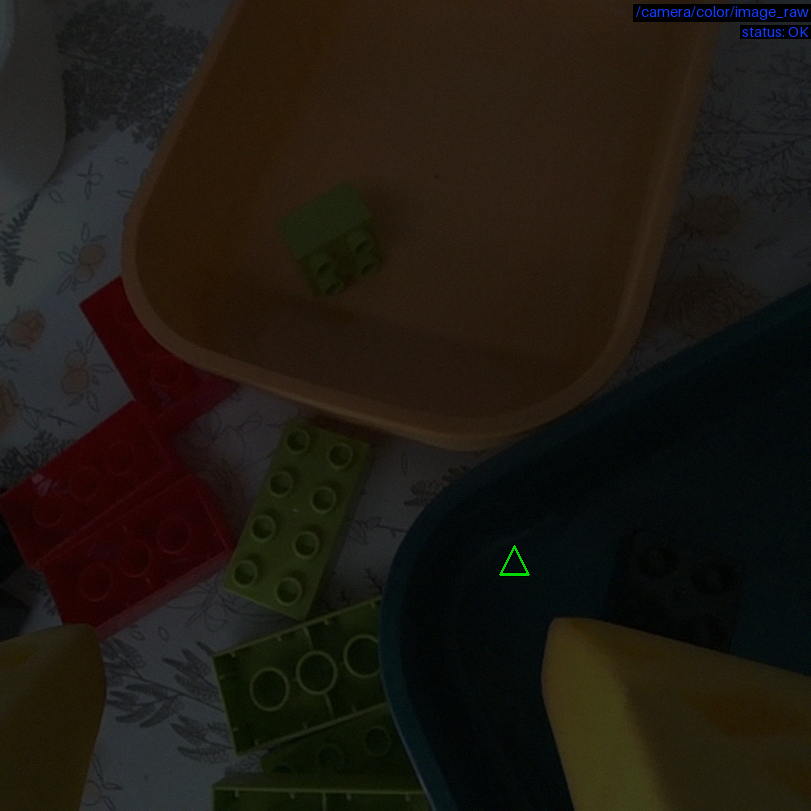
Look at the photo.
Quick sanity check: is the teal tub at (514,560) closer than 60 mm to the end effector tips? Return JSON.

{"result": false}

